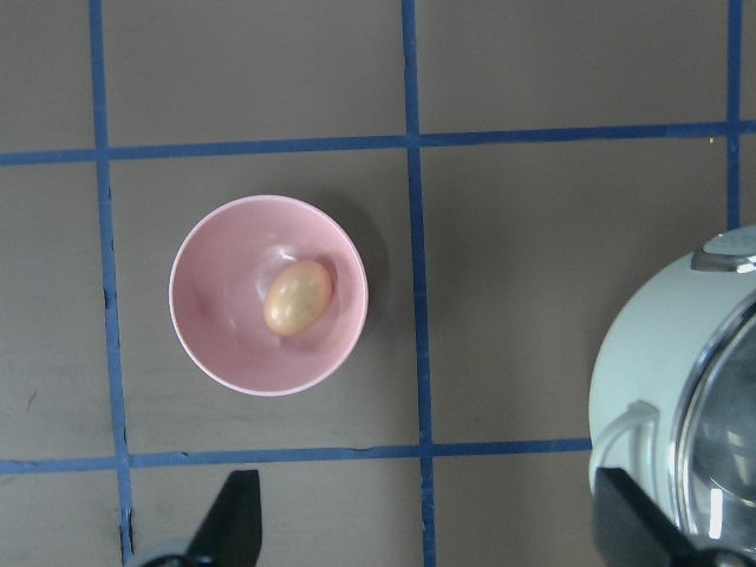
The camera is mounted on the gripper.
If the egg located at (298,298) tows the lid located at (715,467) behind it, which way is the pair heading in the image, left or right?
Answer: Left
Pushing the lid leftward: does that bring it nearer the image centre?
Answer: Yes
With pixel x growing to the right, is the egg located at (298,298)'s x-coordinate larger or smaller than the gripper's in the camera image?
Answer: Smaller
